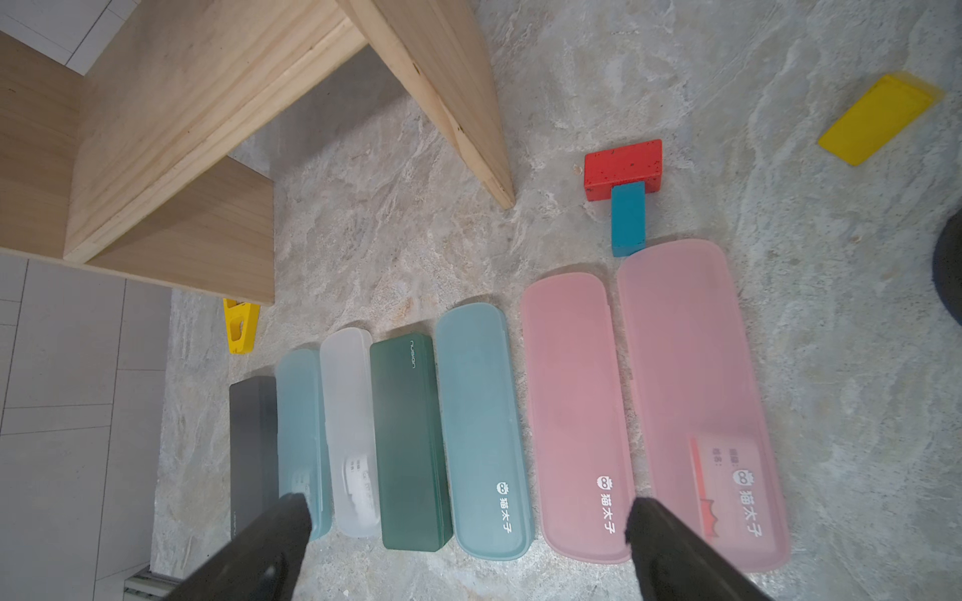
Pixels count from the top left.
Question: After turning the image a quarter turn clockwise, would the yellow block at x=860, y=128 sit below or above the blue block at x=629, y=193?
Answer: Below

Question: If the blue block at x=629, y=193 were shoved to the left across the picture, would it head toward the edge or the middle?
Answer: The middle

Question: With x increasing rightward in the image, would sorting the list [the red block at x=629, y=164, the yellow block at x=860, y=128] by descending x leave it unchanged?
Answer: No

